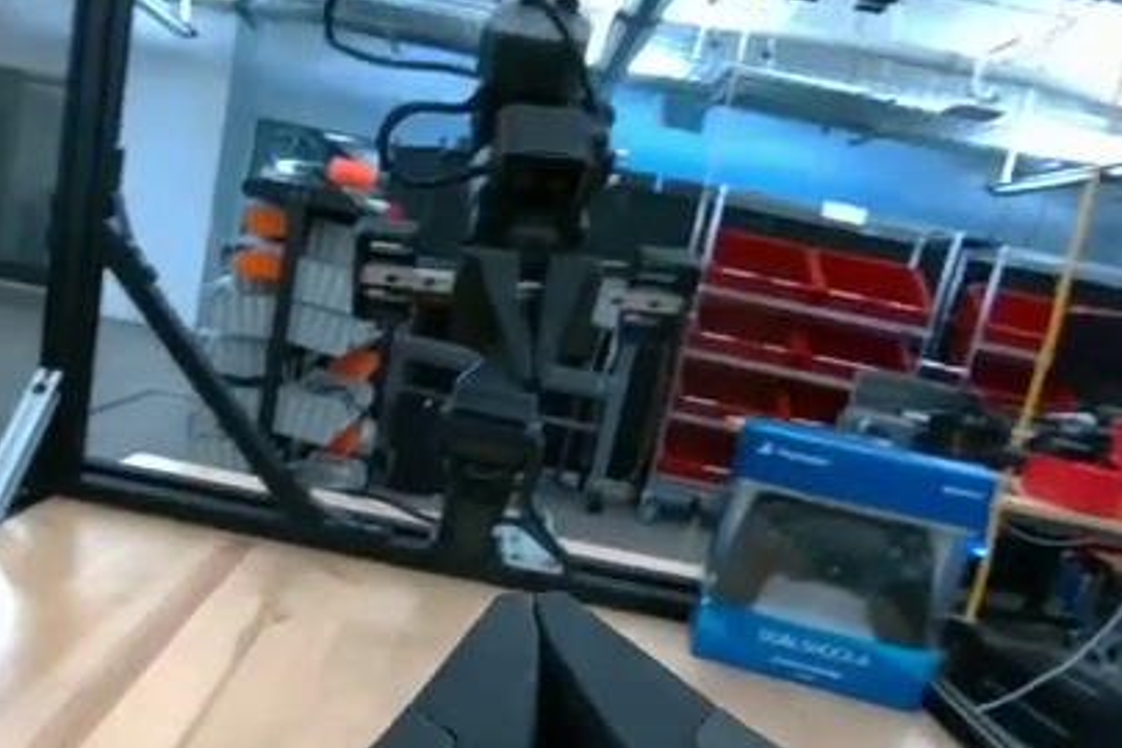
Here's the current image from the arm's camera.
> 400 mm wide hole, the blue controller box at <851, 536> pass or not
yes
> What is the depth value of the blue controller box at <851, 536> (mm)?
around 641 mm
